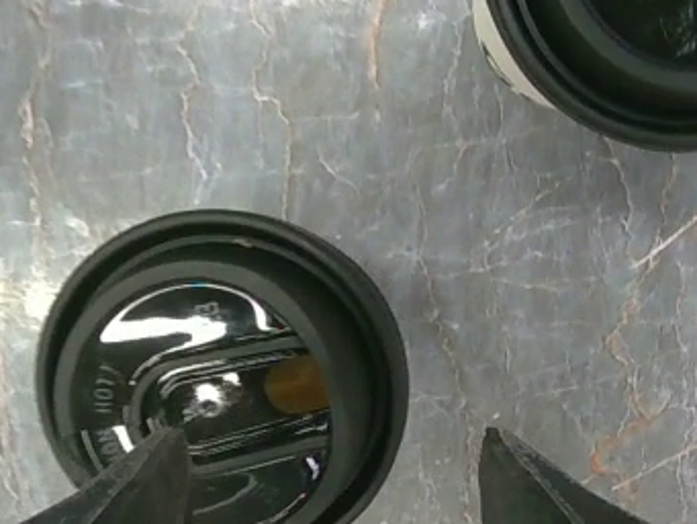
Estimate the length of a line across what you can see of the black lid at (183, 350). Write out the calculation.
True span ≈ 8.5 cm
Edge pixels: (74, 278), (380, 479)
Span in pixels = sqrt((380 - 74)^2 + (479 - 278)^2) = 366 px
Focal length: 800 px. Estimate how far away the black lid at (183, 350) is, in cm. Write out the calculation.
Depth = focal length * true span / span in pixels = 800 * 8.5 / 366 = 18.6 cm
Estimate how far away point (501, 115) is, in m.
0.283
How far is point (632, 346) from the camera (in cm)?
30.4
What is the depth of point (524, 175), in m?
0.288
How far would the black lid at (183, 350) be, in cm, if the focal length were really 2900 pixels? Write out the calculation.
Depth = focal length * true span / span in pixels = 2900 * 8.5 / 366 = 67.3 cm
